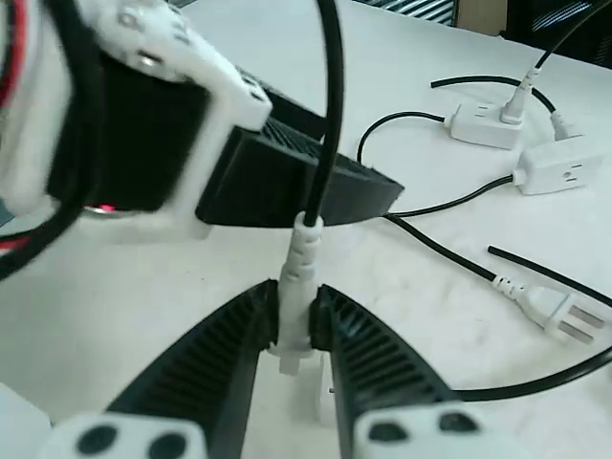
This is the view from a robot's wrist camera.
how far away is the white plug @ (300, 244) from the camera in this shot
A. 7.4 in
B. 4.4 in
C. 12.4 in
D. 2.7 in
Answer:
B
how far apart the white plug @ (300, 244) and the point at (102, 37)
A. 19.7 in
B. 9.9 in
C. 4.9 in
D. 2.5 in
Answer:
D
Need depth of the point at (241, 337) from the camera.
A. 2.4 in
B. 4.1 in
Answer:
B
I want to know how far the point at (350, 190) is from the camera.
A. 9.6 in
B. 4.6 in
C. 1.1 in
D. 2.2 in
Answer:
B
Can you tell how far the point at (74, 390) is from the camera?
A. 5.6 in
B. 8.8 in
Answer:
B
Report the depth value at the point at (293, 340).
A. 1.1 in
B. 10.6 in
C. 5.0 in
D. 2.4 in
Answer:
C
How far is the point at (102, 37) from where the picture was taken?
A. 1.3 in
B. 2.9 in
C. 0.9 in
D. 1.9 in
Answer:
B
